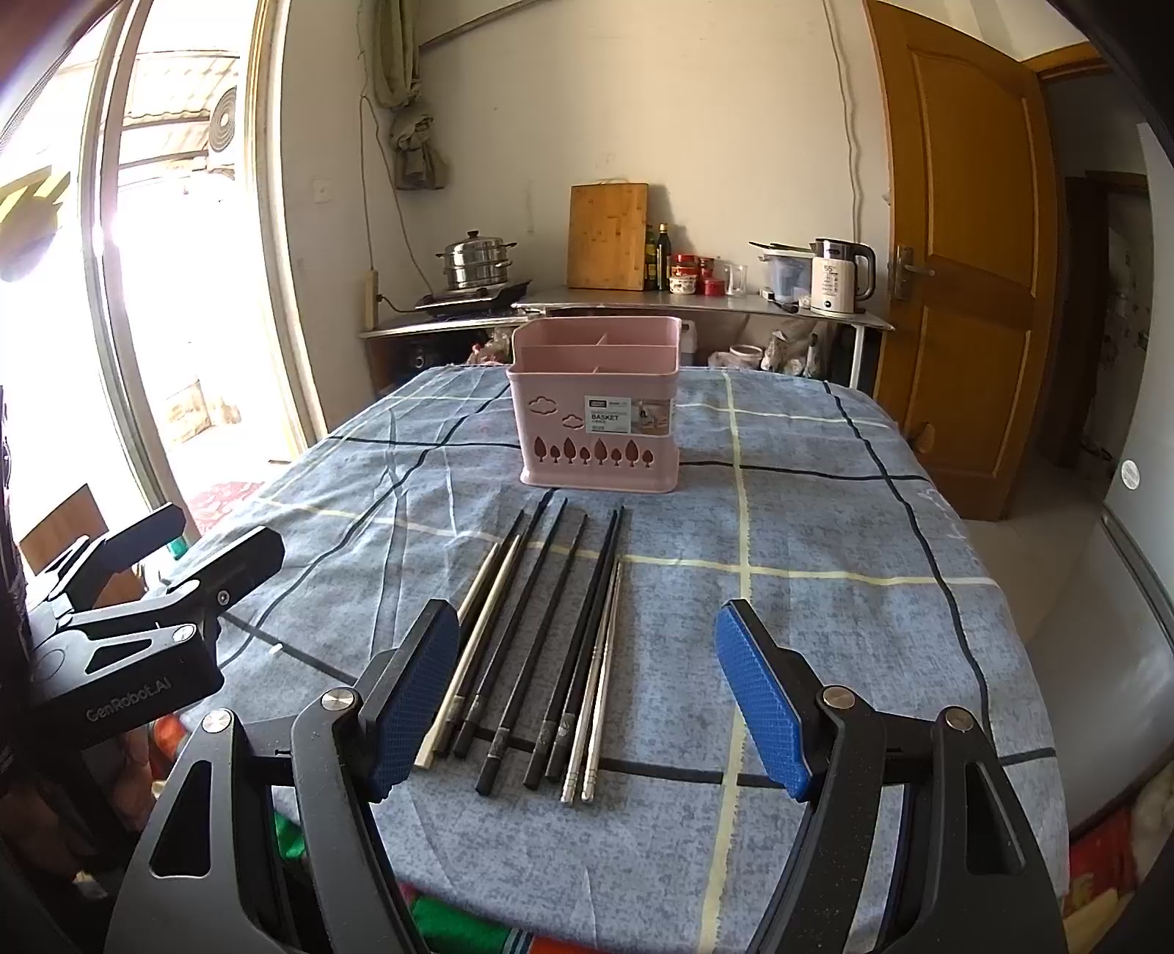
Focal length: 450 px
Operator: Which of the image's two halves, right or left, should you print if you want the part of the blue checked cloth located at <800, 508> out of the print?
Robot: left
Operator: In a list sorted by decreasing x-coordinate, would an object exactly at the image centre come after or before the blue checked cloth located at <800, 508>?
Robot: after
